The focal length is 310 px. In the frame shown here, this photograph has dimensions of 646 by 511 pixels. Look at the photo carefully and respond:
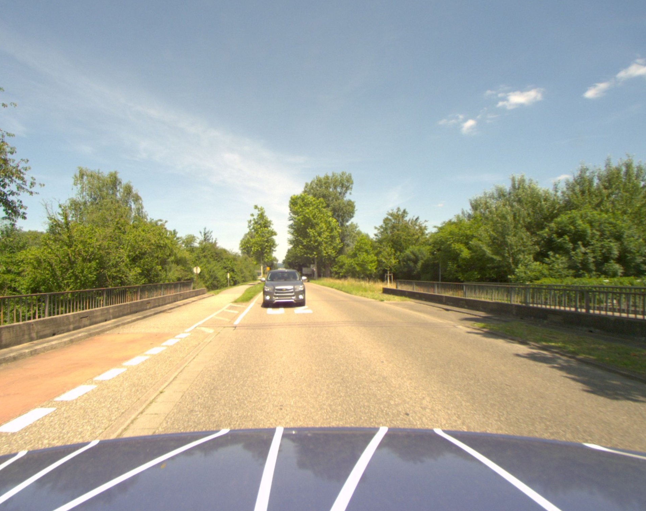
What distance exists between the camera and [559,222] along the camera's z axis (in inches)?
1023

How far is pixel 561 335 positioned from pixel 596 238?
19.2 meters

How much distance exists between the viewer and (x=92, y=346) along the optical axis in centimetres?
618

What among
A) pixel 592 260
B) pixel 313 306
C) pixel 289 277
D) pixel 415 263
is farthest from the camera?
pixel 415 263

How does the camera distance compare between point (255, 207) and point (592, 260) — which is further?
point (255, 207)

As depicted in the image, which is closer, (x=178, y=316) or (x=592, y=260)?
(x=178, y=316)

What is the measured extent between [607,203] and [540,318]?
26.3m

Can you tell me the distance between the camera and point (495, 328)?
941 centimetres

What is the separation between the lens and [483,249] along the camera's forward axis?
85.0 ft

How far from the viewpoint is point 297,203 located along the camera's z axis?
52.7 meters

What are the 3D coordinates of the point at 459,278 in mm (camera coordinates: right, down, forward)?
(13234, 2425, 32899)

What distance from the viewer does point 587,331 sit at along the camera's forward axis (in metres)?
7.88

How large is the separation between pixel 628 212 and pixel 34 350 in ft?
112

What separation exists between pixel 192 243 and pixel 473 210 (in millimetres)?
29169

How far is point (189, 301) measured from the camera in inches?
612

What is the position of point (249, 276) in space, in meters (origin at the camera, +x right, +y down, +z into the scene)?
(-15.68, 4.47, 62.32)

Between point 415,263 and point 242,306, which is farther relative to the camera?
point 415,263

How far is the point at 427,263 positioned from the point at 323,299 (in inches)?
1053

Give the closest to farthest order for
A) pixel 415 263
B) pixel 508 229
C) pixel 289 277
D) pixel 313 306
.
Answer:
pixel 313 306
pixel 289 277
pixel 508 229
pixel 415 263

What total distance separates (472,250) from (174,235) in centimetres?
2599

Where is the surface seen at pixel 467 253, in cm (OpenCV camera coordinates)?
(1247, -8, 2950)

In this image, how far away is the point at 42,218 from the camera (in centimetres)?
1435

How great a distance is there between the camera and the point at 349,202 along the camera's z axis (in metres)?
71.1
